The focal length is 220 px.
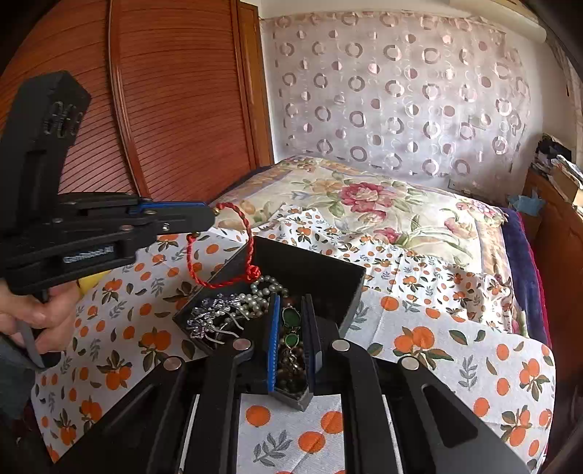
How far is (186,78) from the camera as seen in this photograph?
2.322 feet

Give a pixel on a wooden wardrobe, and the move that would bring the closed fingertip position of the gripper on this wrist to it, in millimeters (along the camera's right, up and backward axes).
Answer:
(175, 95), offset (-492, 678, -576)

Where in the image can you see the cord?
[233, 240]

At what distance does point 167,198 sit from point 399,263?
0.94 meters

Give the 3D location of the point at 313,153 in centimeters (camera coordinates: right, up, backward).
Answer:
(22.3, 89.1, -204.0)

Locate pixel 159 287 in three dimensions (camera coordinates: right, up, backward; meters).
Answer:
(-0.183, -0.058, -0.275)

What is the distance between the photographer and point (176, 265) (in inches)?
12.10

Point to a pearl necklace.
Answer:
[267,291]

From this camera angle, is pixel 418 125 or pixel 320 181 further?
pixel 418 125

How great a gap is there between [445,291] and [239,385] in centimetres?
63.9

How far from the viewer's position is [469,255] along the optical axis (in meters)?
0.61

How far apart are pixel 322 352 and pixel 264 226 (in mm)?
672

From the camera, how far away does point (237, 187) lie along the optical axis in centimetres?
103.8

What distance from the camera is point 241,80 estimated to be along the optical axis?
0.96 m

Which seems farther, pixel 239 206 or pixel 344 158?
pixel 344 158

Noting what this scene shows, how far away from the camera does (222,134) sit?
101.5 centimetres

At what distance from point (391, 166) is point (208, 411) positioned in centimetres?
203.9

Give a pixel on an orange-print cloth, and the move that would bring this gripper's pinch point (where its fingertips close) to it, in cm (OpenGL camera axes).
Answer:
(455, 350), offset (16.3, -6.7, -3.1)

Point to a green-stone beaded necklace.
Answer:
(291, 328)

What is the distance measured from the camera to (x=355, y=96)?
4.939 ft

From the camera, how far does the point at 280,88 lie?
5.769 feet
